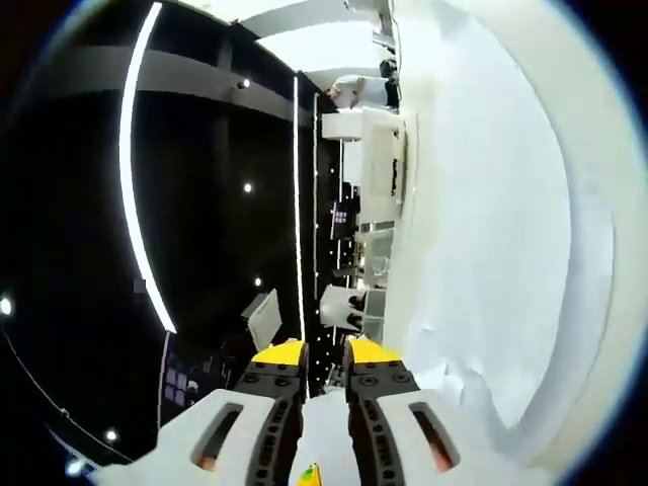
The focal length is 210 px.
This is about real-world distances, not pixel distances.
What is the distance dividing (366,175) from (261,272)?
328.0 cm

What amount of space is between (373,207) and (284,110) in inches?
151.54

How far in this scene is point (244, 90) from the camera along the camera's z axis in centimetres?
239.3

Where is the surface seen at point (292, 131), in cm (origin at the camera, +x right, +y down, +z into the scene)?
(-66.6, -237.5, 394.1)

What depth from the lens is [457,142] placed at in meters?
0.15

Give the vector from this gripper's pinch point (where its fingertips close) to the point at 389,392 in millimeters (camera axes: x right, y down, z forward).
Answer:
(12, -2, -66)

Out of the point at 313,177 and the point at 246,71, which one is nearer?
the point at 246,71

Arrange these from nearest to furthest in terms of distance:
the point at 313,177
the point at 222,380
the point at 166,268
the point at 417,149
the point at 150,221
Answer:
the point at 417,149 < the point at 222,380 < the point at 150,221 < the point at 166,268 < the point at 313,177

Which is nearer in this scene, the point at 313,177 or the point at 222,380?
the point at 222,380

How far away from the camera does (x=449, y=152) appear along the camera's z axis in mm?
179

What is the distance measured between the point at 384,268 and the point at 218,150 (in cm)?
251.0

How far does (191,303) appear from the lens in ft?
7.39

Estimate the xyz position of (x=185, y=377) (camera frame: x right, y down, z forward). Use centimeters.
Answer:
(-56.4, 53.5, 61.0)

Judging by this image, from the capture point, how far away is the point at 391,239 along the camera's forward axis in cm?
112.6

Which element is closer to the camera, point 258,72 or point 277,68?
point 258,72

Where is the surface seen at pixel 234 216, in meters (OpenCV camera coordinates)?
(-1.305, -0.431, 2.896)

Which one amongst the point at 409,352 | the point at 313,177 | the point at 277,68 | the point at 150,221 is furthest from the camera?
the point at 313,177

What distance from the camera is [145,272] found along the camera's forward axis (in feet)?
4.28

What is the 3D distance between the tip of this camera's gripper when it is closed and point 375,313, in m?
2.98

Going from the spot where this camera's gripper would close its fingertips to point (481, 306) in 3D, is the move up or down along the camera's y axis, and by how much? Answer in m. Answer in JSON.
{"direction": "up", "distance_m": 0.021}

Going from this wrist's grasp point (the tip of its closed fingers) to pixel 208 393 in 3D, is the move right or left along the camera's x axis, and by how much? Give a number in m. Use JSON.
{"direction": "left", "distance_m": 0.469}

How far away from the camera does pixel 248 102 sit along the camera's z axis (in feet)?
8.41

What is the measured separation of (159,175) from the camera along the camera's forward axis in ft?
5.34

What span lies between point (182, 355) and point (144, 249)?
1.17 meters

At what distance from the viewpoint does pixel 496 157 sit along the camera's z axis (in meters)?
0.08

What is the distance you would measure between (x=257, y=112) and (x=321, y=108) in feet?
9.52

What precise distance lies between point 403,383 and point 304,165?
5.02 metres
